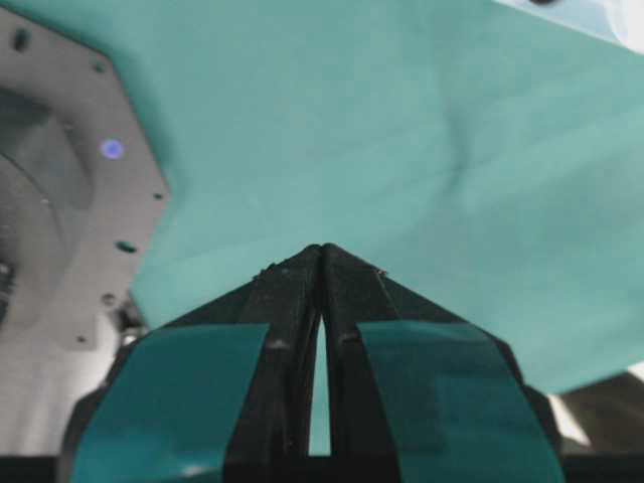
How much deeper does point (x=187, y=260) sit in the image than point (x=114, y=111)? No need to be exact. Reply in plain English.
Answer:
0.07 m, approximately.
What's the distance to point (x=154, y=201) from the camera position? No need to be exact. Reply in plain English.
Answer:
Close to 0.40 m.
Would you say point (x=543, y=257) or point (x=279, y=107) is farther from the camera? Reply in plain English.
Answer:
Point (x=543, y=257) lies farther out.
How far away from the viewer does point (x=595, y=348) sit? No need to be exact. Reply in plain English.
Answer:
Its depth is about 0.54 m.
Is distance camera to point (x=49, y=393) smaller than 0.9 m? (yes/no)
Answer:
yes
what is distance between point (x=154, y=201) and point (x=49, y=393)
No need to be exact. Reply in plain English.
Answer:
The distance is about 0.15 m.
